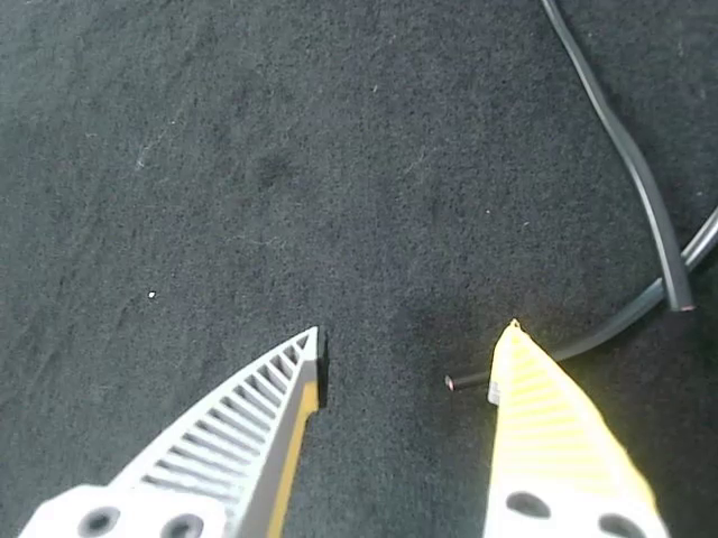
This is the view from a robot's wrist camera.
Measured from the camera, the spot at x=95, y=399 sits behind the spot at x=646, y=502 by 9.9 cm.
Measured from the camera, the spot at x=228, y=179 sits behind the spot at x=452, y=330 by 3.4 cm.
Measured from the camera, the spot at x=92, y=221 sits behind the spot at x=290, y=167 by 2.6 cm.
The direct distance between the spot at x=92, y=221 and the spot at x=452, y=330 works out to 14.1 cm.
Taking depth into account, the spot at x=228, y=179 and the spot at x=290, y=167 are 2.4 cm apart.
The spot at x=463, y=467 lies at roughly 13.5 cm from the camera.
